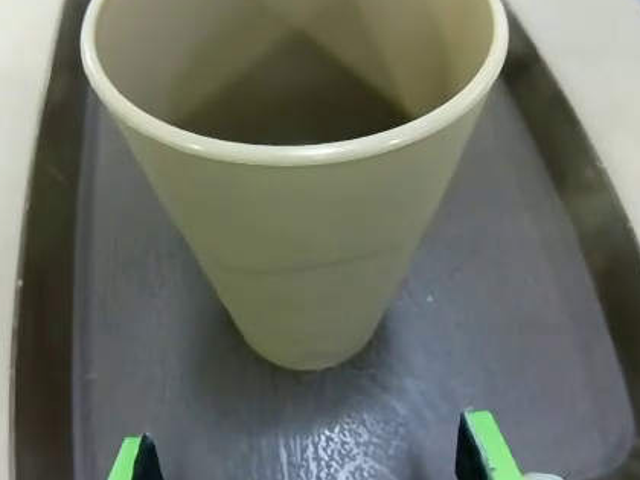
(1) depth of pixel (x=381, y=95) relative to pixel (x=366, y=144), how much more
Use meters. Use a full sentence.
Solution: The distance from the camera to pixel (x=381, y=95) minus the distance to pixel (x=366, y=144) comes out to 0.083 m.
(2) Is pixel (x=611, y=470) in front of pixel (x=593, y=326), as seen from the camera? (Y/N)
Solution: Y
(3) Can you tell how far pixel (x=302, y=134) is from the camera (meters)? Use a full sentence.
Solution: From the viewpoint of this photo, pixel (x=302, y=134) is 0.190 m away.
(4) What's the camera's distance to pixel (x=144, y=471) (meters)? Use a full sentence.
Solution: In camera coordinates, pixel (x=144, y=471) has a depth of 0.124 m.
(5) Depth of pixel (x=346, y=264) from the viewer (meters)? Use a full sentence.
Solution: Looking through the camera, pixel (x=346, y=264) is about 0.126 m away.
